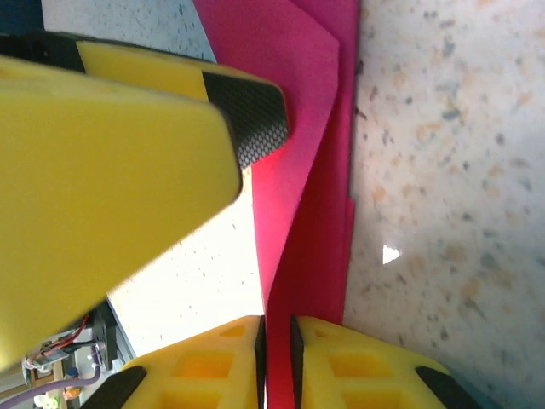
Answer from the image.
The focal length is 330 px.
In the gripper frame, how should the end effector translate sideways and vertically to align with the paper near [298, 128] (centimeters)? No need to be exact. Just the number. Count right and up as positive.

1, 5

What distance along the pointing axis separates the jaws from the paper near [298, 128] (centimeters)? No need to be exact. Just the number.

2

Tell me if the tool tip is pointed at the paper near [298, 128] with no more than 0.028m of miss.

no

